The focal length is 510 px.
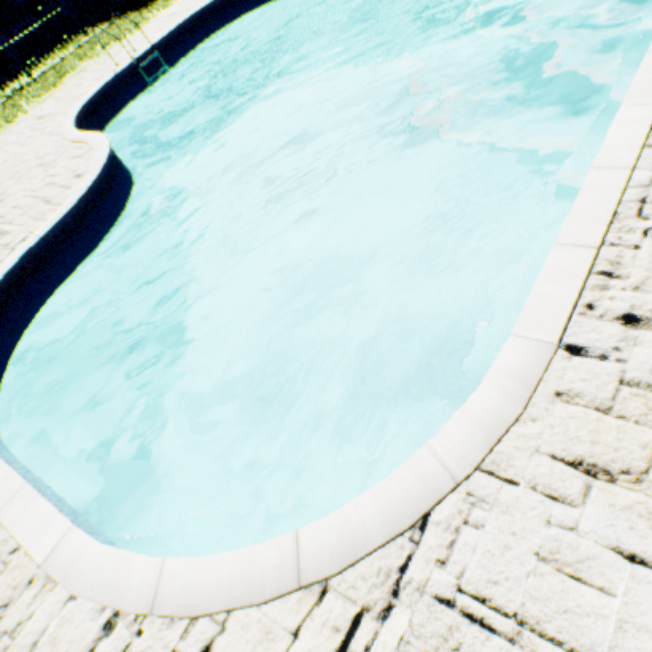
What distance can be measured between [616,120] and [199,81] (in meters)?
13.2

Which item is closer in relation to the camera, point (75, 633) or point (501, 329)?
point (75, 633)

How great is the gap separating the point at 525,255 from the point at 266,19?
38.8 ft

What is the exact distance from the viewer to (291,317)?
8.29m

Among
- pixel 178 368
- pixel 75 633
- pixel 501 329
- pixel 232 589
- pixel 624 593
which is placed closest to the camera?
pixel 624 593

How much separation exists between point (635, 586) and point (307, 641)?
1586 millimetres

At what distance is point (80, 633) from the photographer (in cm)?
327

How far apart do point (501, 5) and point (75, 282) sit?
401 inches

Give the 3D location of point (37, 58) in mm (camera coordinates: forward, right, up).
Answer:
(18331, -9659, 9115)

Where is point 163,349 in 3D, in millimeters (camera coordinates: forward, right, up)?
(9301, -2804, -398)

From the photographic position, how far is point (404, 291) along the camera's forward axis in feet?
24.6

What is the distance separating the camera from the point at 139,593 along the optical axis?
3201 mm

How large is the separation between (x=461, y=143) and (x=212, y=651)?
27.8ft

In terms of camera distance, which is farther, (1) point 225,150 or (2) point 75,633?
(1) point 225,150

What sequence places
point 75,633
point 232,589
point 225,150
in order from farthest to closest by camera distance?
point 225,150 → point 75,633 → point 232,589

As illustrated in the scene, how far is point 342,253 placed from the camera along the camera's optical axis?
28.7 feet

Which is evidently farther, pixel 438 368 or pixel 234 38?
pixel 234 38

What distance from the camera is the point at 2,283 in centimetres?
749

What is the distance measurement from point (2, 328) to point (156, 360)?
7.71 ft

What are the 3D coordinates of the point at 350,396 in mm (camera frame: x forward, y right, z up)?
(6729, 360, -930)

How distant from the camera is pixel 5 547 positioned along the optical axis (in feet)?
13.3

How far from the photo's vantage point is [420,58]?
12.4 m

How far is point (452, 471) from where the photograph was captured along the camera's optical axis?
2757 mm
